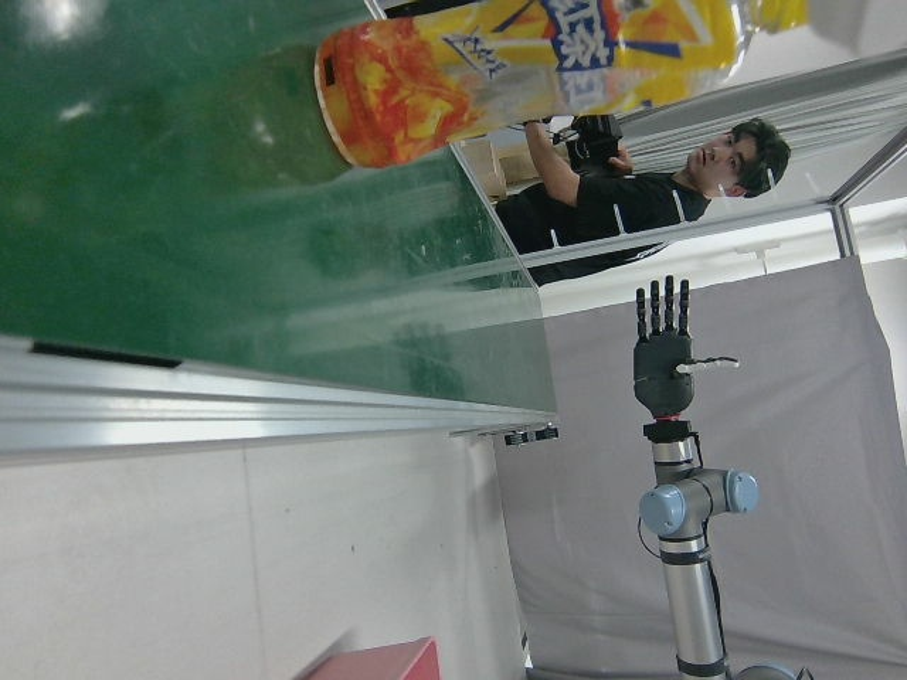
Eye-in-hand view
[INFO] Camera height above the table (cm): 10.2
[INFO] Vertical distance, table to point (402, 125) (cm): 3.3
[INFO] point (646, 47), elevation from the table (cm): 14.2
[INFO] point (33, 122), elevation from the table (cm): 0.0
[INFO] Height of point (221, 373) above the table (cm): 0.0
